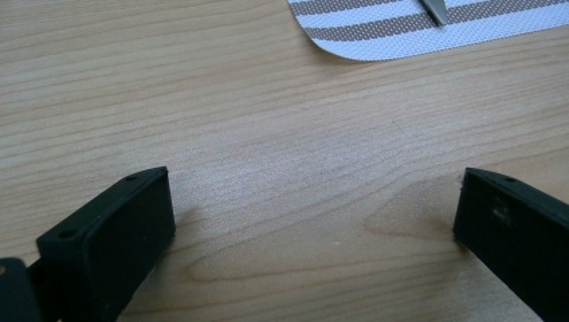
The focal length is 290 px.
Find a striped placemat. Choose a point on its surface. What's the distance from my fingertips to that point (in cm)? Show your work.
Where the fingertips would meet: at (309, 180), depth ≈ 11.4 cm
Striped placemat: at (363, 30), depth ≈ 13.8 cm
Ahead = object depth - fingertip depth = 13.8 - 11.4 = 2.4 cm
Right of the fingertips ≈ 2.8 cm
Down from the fingertips ≈ -7.0 cm
Straight-line distance = √(ahead² + right² + down²) = √(2.4² + 2.8² + (-7.0)²) = 7.9 cm
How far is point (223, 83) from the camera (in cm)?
12.5
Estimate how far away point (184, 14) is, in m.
0.14
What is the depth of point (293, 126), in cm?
11.6
